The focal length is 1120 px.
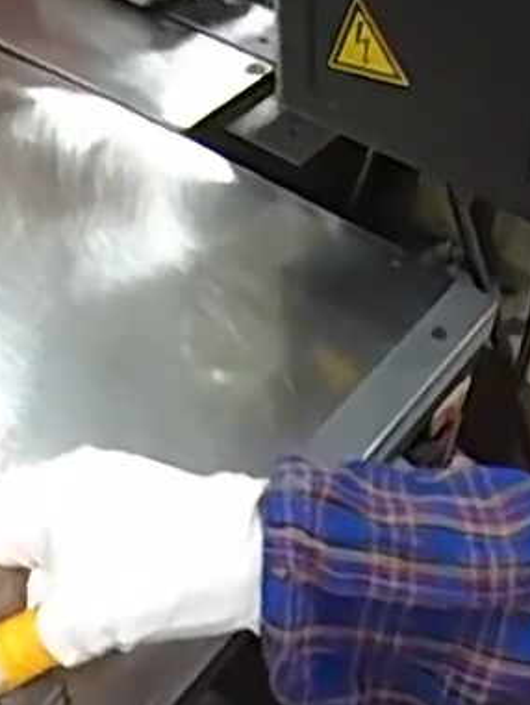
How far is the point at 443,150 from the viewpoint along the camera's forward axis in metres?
0.525

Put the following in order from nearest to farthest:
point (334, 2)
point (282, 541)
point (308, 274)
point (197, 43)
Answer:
point (282, 541), point (334, 2), point (308, 274), point (197, 43)

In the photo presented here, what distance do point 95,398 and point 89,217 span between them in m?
0.113

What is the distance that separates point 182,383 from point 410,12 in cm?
20.6

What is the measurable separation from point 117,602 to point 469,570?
0.114 m

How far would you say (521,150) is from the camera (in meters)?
0.495

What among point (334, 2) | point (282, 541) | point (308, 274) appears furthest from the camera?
point (308, 274)

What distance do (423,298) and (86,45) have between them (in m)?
0.364

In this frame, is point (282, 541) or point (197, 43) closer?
point (282, 541)

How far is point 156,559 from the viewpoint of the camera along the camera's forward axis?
0.393 metres

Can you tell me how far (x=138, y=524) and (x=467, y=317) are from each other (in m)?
0.228

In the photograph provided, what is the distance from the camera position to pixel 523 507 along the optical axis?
39.4 cm

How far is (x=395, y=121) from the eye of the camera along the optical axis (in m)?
0.529

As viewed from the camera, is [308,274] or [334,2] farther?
[308,274]

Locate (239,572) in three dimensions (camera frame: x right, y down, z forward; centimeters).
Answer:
(-0.7, 7.0, 38.5)

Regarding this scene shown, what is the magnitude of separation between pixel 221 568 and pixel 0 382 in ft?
0.685

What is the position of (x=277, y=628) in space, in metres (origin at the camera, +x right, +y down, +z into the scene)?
(0.005, 0.085, 0.374)

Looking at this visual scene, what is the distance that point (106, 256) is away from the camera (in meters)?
0.596

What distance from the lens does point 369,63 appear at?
1.703 ft

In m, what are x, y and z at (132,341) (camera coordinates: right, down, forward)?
(-0.064, -0.007, 0.568)

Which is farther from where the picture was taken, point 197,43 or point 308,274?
point 197,43

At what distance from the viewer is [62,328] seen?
0.577m

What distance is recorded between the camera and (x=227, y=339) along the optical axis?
56.4 cm
